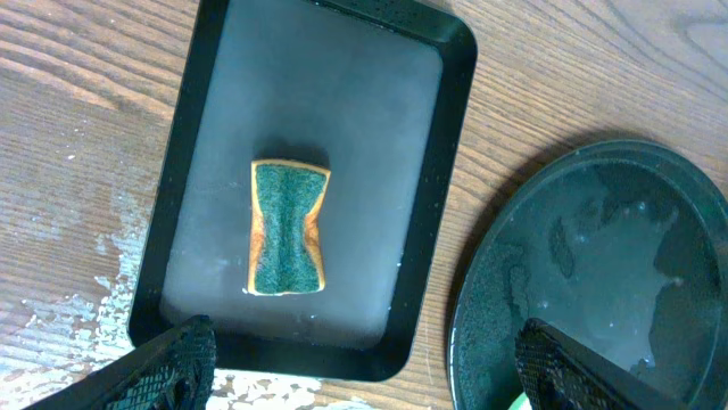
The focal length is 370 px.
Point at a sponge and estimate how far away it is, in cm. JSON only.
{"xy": [289, 183], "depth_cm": 24.9}
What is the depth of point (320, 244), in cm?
28.8
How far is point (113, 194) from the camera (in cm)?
24.9
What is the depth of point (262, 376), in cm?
28.4
